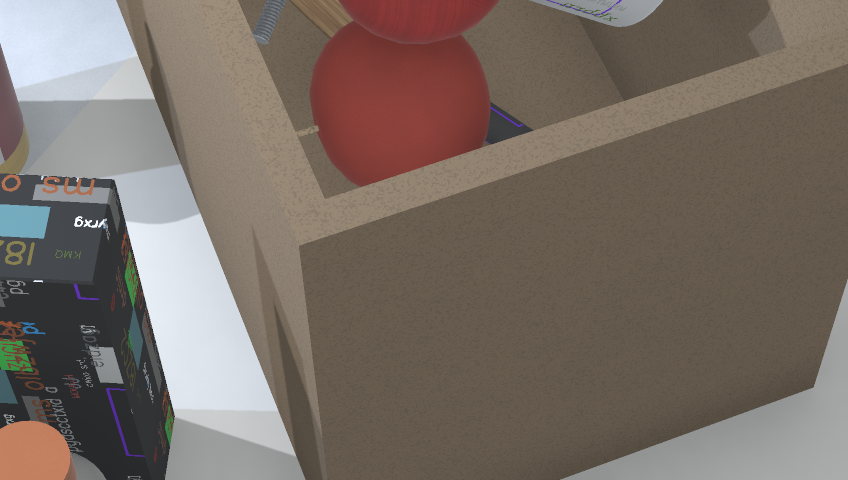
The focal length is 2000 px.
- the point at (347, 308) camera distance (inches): 24
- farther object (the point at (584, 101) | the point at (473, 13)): point at (584, 101)
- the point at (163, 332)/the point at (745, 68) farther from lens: point at (163, 332)
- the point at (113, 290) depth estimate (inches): 26
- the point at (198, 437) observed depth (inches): 31
